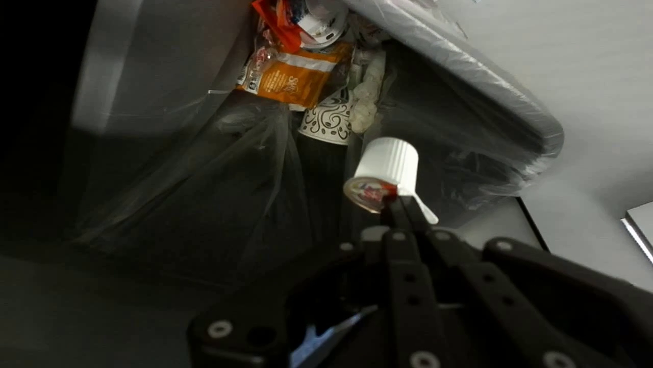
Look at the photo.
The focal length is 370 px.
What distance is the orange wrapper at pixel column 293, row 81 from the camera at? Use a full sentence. From the viewpoint of this photo, the orange wrapper at pixel column 293, row 81 is 47.6 centimeters away.
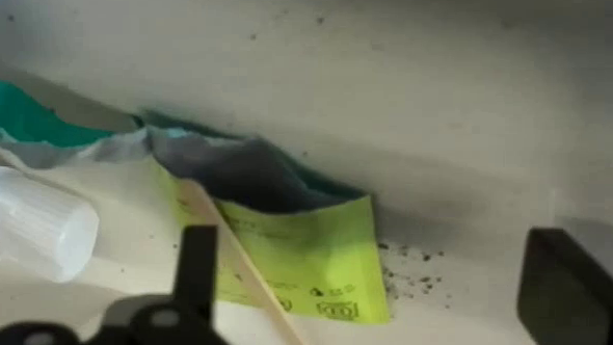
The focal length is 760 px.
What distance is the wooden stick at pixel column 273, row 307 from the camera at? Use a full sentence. From the viewpoint of this photo, the wooden stick at pixel column 273, row 307 is 22.3 centimeters away.
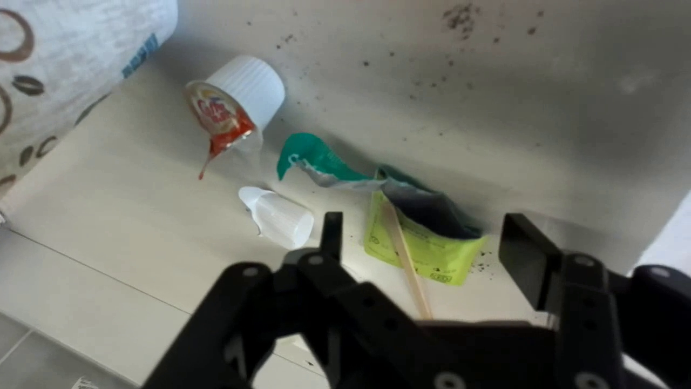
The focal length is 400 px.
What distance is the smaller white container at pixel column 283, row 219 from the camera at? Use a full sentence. From the viewpoint of this photo, the smaller white container at pixel column 283, row 219 is 22.1 centimeters away.
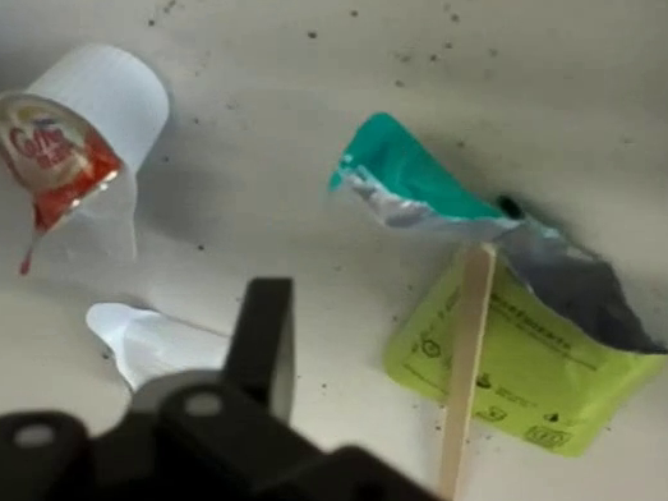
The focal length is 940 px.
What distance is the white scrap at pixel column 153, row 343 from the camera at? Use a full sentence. From the viewpoint of this photo, the white scrap at pixel column 153, row 343 is 26.0 centimeters away.
